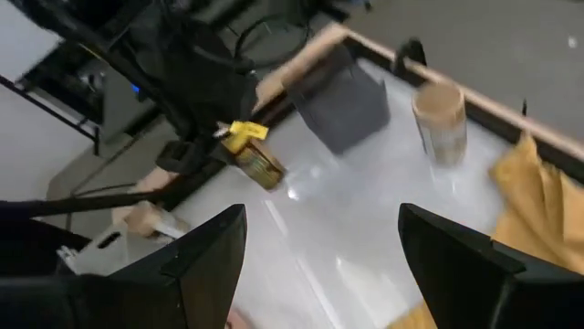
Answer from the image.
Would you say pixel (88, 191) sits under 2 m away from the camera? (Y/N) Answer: N
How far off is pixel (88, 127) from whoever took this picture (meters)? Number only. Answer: 3.049
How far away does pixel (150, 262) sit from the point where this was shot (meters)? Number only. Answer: 0.063
